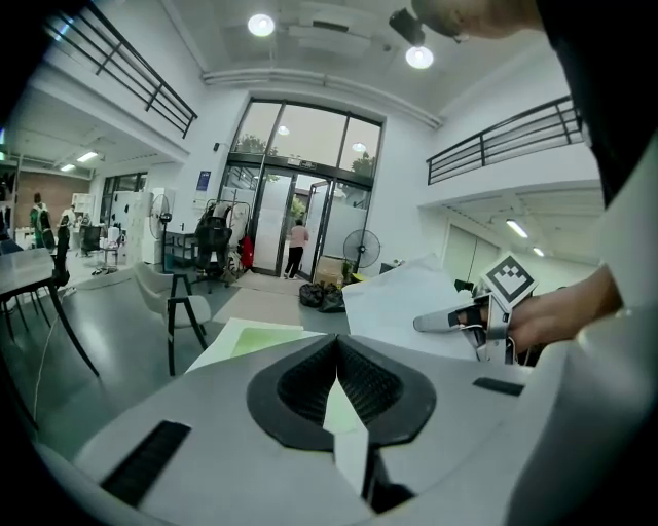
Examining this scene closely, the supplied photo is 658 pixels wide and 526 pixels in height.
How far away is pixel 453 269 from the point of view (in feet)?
12.746

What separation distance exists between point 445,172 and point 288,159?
3.483 m

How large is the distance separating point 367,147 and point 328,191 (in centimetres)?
159.4

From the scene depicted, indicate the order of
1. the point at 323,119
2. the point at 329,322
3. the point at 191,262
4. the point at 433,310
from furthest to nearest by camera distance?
the point at 323,119
the point at 191,262
the point at 329,322
the point at 433,310

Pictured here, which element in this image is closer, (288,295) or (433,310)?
(433,310)

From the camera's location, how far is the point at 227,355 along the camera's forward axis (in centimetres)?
27.4

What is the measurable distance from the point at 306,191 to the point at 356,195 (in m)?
1.138

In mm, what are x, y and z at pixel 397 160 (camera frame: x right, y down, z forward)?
(1520, -2389, 3160)

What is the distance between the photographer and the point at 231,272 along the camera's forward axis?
2.718 m

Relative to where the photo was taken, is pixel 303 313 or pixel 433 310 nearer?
pixel 433 310

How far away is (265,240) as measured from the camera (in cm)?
326.7

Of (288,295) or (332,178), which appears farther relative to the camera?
(332,178)

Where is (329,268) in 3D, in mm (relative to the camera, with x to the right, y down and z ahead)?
(-74, 151, 3086)

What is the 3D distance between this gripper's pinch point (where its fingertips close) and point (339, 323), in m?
2.130

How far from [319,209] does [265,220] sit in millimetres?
1213

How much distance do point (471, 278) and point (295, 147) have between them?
6360 mm

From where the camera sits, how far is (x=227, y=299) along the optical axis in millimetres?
1949

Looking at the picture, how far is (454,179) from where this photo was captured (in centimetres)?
235.5

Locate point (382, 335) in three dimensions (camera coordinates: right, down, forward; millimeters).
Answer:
(91, 137, 263)

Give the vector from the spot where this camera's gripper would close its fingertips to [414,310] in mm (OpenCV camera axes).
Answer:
(140, 37, 147)

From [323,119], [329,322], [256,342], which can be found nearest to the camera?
[256,342]

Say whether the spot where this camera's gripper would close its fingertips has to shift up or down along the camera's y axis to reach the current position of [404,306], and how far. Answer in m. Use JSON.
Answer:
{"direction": "down", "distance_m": 0.031}

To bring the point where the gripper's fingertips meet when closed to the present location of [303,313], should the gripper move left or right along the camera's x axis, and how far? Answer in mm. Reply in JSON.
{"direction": "left", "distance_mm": 428}

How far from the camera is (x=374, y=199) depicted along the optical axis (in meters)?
3.263

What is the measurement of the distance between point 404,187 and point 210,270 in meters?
4.201

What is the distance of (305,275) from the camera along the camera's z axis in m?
3.548

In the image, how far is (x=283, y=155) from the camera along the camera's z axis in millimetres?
3040
